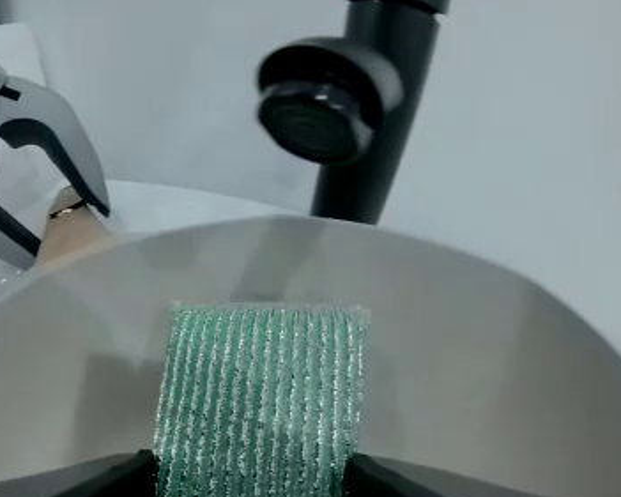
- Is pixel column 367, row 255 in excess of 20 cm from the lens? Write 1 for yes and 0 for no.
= 0
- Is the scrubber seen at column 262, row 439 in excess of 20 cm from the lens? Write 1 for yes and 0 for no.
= 0
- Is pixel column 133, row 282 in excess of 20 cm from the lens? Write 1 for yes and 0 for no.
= 0
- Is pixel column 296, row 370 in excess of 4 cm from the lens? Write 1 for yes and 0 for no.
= 1
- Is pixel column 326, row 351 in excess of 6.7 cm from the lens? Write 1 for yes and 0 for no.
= 1
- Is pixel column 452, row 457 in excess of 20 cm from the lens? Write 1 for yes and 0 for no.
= 0
